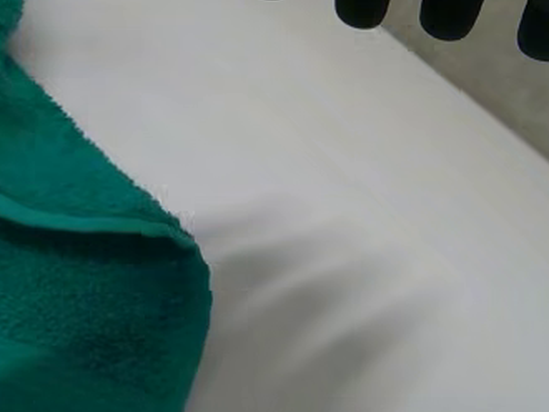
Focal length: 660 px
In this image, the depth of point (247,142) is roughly 326 millimetres.
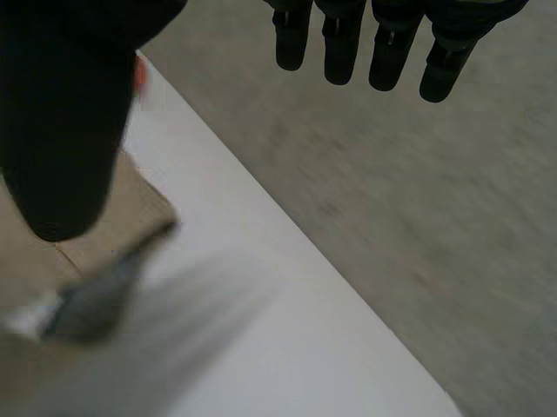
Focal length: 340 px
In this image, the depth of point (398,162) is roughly 600 millimetres.
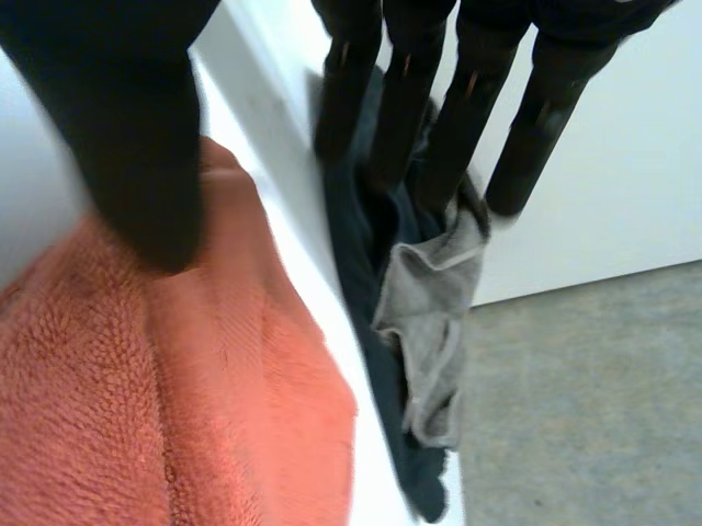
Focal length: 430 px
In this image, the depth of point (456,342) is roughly 462 millimetres.
